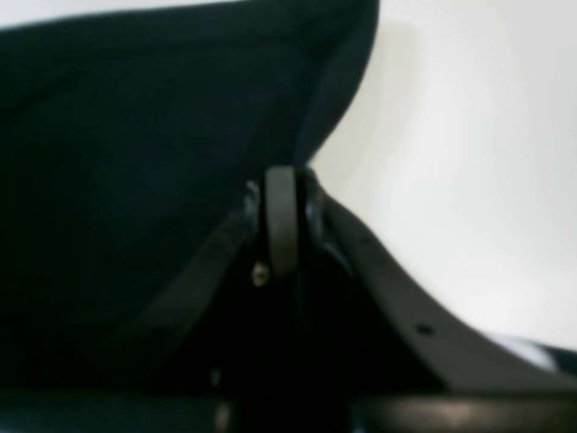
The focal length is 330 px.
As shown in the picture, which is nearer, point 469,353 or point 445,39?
point 469,353

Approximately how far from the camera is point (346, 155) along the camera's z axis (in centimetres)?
13.6

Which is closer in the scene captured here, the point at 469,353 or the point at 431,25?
the point at 469,353

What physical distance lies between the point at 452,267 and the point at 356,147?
0.202 feet

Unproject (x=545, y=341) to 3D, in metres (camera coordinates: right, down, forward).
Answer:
(0.098, 0.048, 0.123)

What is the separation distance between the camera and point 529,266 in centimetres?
12.6

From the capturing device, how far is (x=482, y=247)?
12.8cm

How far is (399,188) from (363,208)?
0.67 inches

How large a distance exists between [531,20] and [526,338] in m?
0.13

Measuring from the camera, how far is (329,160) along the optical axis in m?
0.14

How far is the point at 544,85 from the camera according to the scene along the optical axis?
131 mm

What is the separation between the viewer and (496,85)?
133 millimetres

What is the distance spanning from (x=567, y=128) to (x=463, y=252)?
6.5 centimetres

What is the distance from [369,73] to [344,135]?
29 mm

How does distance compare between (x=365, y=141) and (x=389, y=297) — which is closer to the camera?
(x=389, y=297)

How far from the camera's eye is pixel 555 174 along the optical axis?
0.418 ft

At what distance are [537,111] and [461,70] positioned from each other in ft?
0.11

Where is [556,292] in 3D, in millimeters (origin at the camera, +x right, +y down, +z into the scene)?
(103, 29, 124)

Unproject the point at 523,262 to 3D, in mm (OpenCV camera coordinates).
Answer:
(92, 18, 126)

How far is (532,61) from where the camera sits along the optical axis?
13.2 centimetres

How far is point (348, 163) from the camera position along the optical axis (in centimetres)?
13.6
